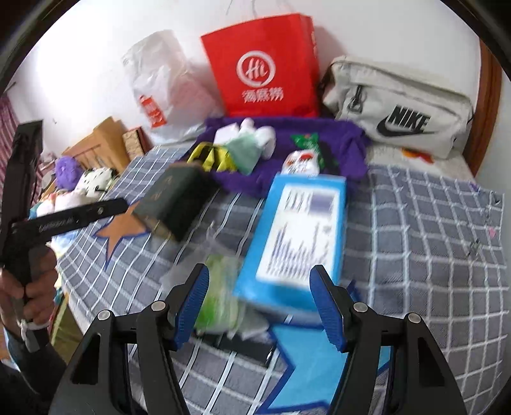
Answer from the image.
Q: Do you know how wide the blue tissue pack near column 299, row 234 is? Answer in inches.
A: roughly 3.5 inches
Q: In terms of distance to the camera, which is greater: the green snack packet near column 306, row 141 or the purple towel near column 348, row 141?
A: the green snack packet
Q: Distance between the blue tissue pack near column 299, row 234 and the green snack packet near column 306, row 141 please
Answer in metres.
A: roughly 0.251 metres
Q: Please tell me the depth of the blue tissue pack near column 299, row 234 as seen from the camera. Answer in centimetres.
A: roughly 18.3 centimetres
